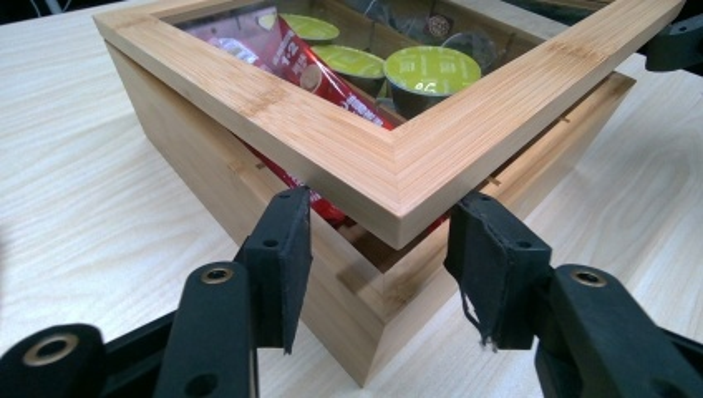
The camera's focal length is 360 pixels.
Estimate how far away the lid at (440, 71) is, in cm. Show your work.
True span ≈ 5.1 cm
Edges: (385, 71), (479, 71)
Apparent span = 479 − 385 = 94 px
Distance = focal length × true span ÷ apparent span = 360 × 5.1 ÷ 94 = 19.5 cm
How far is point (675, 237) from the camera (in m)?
0.232
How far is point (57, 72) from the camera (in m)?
0.314
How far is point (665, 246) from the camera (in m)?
0.227
